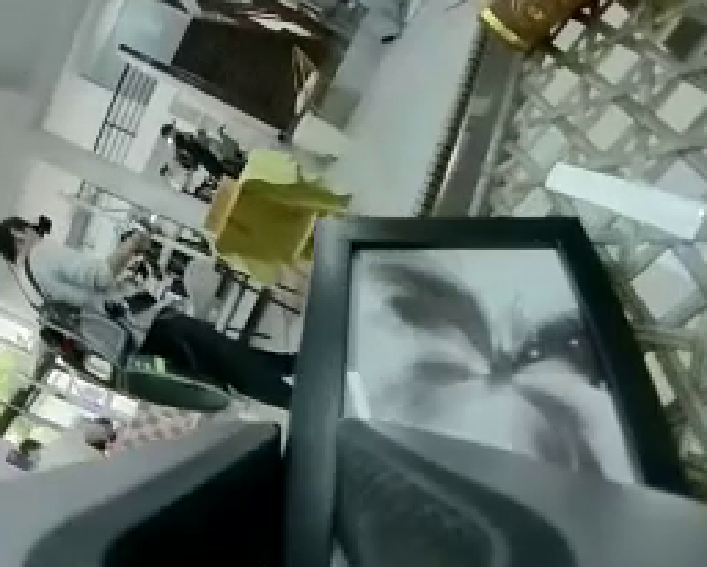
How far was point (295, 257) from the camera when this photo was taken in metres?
2.30

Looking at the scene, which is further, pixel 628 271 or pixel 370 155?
pixel 370 155

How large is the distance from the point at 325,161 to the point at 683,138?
3.52 metres

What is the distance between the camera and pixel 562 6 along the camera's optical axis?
202mm

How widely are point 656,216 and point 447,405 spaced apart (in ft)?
0.37

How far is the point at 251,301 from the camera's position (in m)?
3.59

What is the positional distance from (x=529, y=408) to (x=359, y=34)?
12.551 ft

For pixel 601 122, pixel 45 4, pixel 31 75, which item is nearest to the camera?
pixel 601 122

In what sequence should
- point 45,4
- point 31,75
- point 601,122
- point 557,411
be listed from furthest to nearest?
point 31,75
point 45,4
point 601,122
point 557,411

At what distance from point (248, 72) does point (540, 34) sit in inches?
241.51

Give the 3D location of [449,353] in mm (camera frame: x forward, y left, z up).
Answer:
(136, -31, -23)

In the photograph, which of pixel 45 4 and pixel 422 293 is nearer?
pixel 422 293

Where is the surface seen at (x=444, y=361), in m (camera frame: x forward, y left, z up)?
(0.135, -0.029, -0.025)

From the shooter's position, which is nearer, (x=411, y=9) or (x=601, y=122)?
(x=601, y=122)

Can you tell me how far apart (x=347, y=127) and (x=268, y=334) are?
6.079 ft

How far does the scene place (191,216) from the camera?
3.50 m

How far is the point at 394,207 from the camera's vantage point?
6.552 feet

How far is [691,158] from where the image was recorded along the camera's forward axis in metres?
0.14

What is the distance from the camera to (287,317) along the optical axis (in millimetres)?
2901

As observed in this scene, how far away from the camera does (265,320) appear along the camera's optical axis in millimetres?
3330

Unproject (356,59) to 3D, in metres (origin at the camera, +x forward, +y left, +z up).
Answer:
(3.314, -0.056, 1.958)

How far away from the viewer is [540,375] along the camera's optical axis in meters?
0.13

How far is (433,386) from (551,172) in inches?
5.86
